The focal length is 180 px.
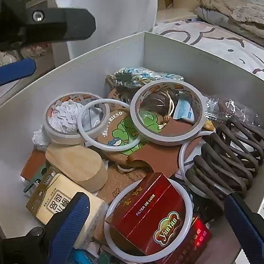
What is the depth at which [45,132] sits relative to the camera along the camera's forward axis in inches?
8.57

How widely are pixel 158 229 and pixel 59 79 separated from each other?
0.21 m

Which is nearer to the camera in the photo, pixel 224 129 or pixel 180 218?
pixel 180 218

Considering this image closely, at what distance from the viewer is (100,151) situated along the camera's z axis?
0.21 m

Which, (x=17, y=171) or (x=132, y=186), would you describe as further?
(x=17, y=171)

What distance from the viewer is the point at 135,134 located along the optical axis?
215mm

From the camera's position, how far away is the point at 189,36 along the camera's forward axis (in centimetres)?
54.2

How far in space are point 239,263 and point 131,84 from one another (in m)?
0.27

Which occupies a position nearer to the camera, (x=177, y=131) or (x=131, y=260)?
(x=131, y=260)

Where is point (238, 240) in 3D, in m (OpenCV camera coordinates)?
(0.056, 0.058, 0.069)

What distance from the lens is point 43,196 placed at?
0.15 metres

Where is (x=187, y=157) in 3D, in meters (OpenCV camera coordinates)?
(0.062, 0.028, 0.187)

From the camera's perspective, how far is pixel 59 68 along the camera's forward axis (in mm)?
212

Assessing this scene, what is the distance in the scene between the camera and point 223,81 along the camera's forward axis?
23.5 centimetres

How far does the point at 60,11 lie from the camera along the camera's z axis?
0.06 meters

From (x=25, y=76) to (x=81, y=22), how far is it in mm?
109

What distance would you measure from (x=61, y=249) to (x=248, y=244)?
0.301ft

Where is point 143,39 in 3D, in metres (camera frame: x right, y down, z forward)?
(0.015, -0.169, 0.292)

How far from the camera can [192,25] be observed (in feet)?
1.99

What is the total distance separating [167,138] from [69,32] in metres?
0.14

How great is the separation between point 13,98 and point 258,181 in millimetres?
277

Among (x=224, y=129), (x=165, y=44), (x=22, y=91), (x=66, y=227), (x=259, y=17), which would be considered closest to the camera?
(x=66, y=227)

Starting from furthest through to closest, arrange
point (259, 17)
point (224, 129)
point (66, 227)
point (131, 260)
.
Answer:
1. point (259, 17)
2. point (224, 129)
3. point (131, 260)
4. point (66, 227)
